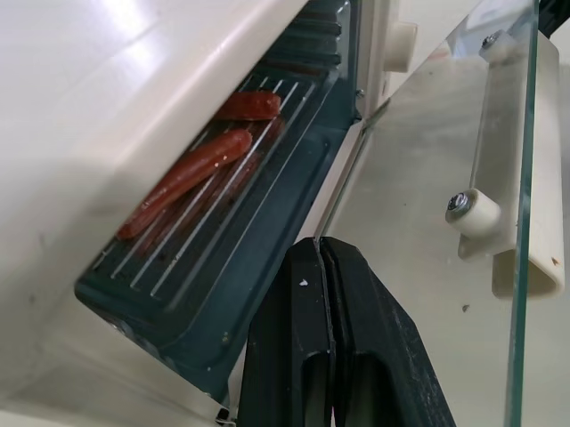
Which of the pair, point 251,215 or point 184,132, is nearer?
point 184,132

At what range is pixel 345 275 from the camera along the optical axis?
7.4 cm

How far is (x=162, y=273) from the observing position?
0.19 meters

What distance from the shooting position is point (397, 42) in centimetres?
26.8

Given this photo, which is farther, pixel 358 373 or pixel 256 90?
pixel 256 90

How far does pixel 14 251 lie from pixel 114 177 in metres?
0.02

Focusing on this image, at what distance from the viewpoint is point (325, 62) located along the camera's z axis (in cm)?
26.7

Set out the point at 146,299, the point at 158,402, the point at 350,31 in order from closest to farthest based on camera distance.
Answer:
the point at 158,402
the point at 146,299
the point at 350,31

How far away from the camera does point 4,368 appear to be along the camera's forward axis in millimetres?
62

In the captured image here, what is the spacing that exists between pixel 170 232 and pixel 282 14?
138mm

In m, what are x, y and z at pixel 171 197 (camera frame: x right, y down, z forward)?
(-0.067, -0.011, 0.208)

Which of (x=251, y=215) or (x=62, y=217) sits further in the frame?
(x=251, y=215)

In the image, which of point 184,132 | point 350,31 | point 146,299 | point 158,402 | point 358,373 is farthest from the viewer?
point 350,31

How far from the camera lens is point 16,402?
6.5 centimetres

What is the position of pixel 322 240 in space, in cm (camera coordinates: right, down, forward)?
(1.0, 0.7, 9.1)

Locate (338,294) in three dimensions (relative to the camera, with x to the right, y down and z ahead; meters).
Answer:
(0.011, 0.016, 0.070)

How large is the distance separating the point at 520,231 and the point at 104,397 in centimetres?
11.7

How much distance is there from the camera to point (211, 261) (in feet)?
0.65

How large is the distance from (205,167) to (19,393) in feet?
0.53

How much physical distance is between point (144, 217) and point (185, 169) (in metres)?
0.04

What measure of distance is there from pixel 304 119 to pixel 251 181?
0.206 feet

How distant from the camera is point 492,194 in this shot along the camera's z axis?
11.0 centimetres

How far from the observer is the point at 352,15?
0.775 ft
